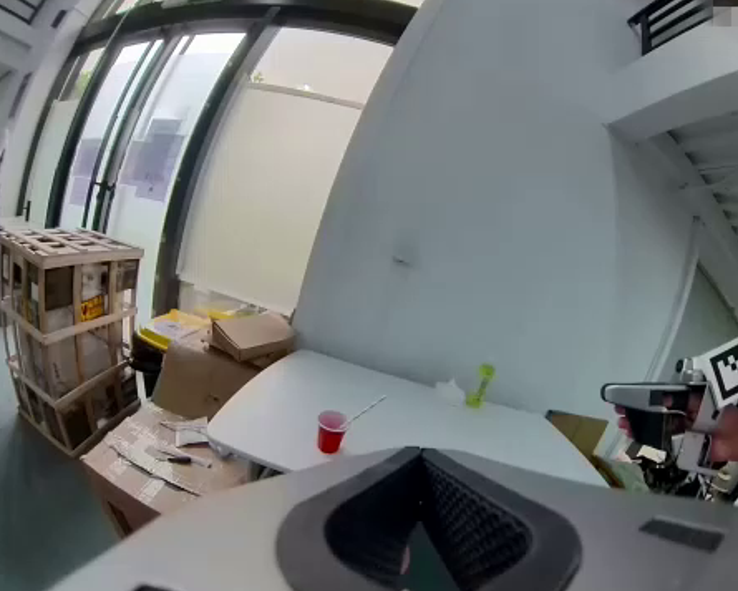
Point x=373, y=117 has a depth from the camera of 96.5 centimetres.
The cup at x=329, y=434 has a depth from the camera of 46.1 centimetres.
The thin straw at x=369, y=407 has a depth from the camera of 68.4 centimetres.
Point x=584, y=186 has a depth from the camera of 95.5 centimetres.
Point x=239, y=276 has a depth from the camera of 138.7 centimetres.
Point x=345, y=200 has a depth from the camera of 100.3 centimetres.
